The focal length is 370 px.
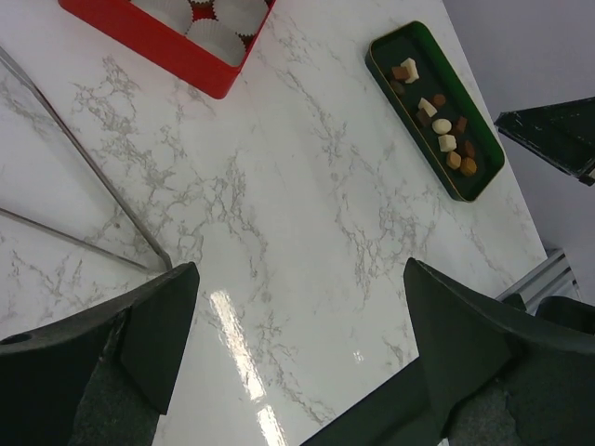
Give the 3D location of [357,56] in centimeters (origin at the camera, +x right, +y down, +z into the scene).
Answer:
(8.9, -27.3, 58.9)

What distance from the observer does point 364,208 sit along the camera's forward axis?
526 mm

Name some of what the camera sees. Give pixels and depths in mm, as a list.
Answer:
- green tray [390,49]: 628 mm

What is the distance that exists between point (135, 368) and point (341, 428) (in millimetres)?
408

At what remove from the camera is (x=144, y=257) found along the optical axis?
0.373 m

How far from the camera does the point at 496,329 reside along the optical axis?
79mm

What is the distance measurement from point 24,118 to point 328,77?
1.266 ft

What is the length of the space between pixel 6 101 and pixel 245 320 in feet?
1.053

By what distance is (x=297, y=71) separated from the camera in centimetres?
52.2

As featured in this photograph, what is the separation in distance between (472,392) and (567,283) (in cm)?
82.1

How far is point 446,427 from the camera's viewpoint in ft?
0.350

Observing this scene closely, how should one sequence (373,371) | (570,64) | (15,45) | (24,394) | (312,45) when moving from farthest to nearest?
1. (570,64)
2. (312,45)
3. (373,371)
4. (15,45)
5. (24,394)

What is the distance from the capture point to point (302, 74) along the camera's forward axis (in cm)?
52.5

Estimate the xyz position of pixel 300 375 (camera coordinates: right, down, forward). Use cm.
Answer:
(-0.2, 17.8, 42.6)

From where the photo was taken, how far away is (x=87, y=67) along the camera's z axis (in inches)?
15.20

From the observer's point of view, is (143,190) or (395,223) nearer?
(143,190)

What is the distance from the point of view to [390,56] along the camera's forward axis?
62.4cm

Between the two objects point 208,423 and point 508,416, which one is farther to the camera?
point 208,423
